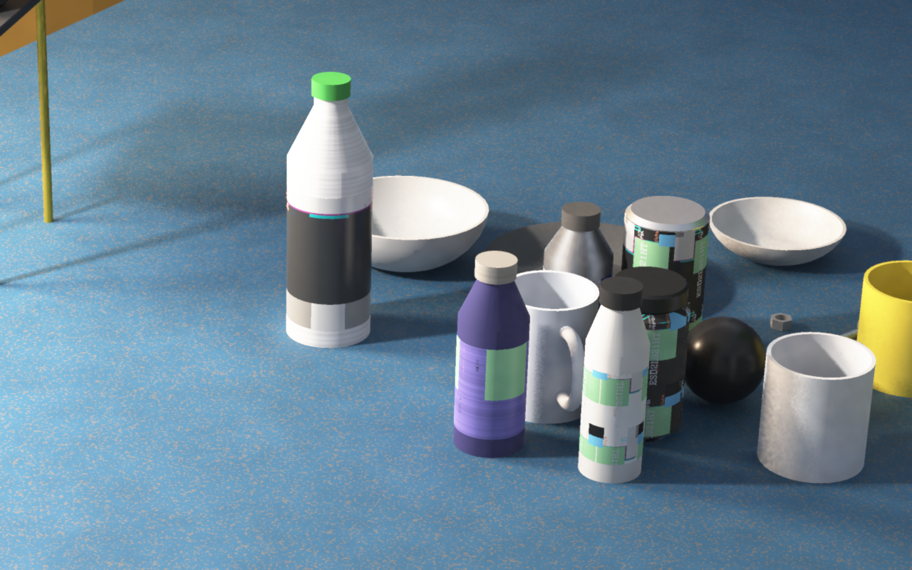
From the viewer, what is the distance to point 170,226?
2.13 meters

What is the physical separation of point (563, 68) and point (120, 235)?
62.9 centimetres

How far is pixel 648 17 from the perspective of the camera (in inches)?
107.24

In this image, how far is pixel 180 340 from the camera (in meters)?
1.92

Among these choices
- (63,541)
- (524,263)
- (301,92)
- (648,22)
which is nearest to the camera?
(63,541)

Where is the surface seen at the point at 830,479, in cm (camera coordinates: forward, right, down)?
(174.4, 26.9, 13.9)

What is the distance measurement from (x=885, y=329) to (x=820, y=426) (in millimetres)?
167

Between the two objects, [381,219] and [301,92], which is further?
[301,92]

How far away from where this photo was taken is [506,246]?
2.07 m

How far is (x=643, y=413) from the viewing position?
1.73 metres

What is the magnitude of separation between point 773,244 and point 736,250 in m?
0.06

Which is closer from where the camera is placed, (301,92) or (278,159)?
(278,159)

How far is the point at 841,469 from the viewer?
1743mm

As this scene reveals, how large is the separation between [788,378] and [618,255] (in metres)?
0.39

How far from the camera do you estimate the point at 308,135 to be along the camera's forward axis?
6.124 ft

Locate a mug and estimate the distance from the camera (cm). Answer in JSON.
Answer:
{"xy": [816, 407], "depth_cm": 171.9}

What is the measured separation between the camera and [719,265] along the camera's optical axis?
2095mm

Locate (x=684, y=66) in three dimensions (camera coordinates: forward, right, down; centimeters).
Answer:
(257.3, 24.2, -23.1)
